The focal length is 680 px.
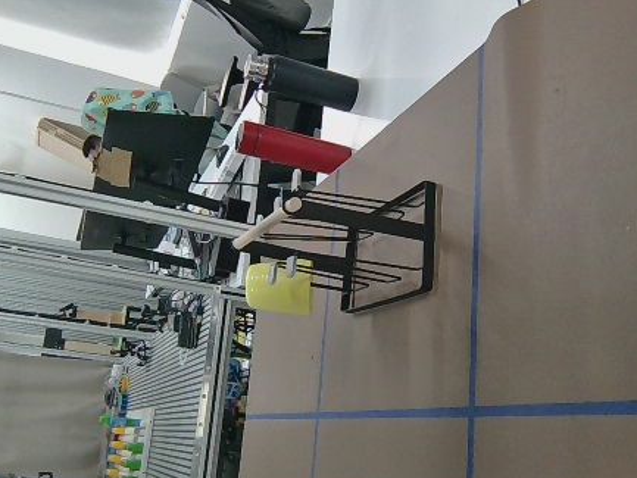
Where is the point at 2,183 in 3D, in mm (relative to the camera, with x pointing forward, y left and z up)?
(1288, 596, 105)

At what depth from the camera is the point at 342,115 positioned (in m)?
1.472

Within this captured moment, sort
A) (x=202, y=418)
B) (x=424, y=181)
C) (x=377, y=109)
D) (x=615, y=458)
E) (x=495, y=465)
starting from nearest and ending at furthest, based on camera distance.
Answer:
(x=615, y=458), (x=495, y=465), (x=424, y=181), (x=377, y=109), (x=202, y=418)

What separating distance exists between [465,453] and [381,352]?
0.746ft

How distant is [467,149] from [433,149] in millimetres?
79

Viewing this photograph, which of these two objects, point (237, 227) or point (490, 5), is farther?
point (237, 227)

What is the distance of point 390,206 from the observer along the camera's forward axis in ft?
2.906

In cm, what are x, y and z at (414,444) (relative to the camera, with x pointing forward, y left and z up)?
(73.4, -10.5, -22.6)

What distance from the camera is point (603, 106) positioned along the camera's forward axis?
56.0cm

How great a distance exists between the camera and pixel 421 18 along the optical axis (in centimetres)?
118.5

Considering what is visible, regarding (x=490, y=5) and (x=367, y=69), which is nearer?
(x=490, y=5)

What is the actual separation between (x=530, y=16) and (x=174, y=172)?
5.746 ft

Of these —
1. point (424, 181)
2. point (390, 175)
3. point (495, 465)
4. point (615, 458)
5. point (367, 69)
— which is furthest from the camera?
point (367, 69)

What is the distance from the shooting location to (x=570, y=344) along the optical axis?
0.541 meters

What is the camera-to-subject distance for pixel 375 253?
0.911 m

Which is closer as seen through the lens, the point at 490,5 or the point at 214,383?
the point at 490,5

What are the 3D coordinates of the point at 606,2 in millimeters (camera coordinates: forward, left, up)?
(582, -243, 199)

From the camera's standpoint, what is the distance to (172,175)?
229.7 centimetres

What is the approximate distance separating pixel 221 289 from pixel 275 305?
1167mm

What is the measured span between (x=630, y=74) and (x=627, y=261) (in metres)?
0.151

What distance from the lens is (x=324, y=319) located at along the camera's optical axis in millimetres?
1061

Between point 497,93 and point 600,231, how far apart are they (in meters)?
0.233

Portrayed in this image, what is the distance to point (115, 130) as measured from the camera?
2074 mm
